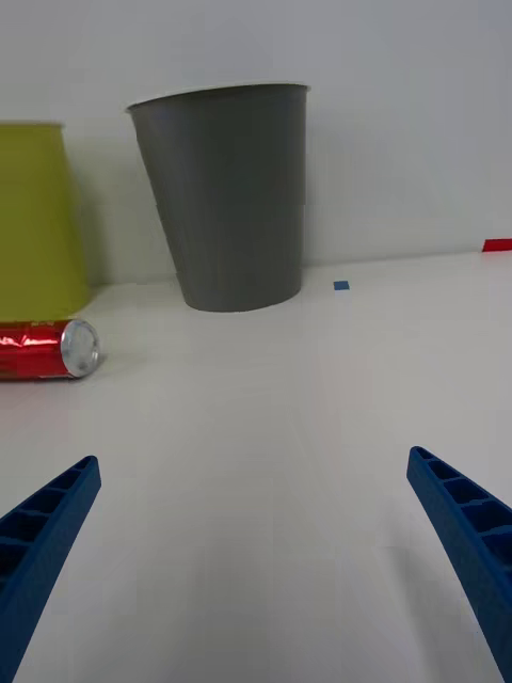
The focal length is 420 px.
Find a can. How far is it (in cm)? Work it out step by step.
Location: (58, 347)
Opposite edges: (48, 321), (50, 377)
Size in pixels = √((50 − 48)² + (377 − 321)²) = 56 px
Actual size ≈ 4.9 cm
Distance = focal length × actual size / size in pixels = 420 × 4.9 / 56 = 36.8 cm
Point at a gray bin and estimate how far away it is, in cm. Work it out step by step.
Location: (228, 188)
Opposite edges: (216, 88), (239, 310)
Size in pixels = √((239 − 216)² + (310 − 88)²) = 223 px
Actual size ≈ 22.5 cm
Distance = focal length × actual size / size in pixels = 420 × 22.5 / 223 = 42.4 cm
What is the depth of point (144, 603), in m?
0.179
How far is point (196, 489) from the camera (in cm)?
23.8
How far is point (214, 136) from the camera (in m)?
0.400
